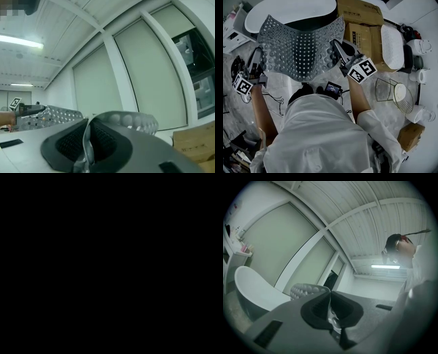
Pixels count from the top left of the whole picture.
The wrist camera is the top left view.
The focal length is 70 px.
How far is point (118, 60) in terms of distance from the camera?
4.713 ft

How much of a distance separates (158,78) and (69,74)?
2.58 m

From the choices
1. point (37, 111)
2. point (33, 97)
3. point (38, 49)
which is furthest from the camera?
point (33, 97)

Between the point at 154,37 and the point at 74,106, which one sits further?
the point at 74,106

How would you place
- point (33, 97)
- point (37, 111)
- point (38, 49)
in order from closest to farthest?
point (37, 111) → point (38, 49) → point (33, 97)

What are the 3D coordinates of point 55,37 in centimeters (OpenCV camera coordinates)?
(-137.3, -134.3, 145.1)

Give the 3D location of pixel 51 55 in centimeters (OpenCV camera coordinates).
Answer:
(-194.6, -109.3, 199.7)

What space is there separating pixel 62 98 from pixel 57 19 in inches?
104.35

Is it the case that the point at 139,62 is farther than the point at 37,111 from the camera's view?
Yes

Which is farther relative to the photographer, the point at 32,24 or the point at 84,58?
the point at 84,58

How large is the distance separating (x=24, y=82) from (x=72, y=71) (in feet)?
10.31

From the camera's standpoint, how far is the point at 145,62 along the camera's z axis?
4.216 ft

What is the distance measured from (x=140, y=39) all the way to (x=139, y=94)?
3.431ft

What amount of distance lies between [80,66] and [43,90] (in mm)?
4124

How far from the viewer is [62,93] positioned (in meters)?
2.60

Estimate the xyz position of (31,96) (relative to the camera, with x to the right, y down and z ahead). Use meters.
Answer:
(-5.034, 0.812, 3.352)

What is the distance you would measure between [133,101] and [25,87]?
5701 mm

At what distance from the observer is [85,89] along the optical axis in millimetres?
2082

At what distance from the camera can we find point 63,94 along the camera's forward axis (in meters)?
2.56

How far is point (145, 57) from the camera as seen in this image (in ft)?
4.22

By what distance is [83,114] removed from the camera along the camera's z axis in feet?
6.70

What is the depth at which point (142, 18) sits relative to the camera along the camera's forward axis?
1243mm

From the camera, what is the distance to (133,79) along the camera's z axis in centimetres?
139.0
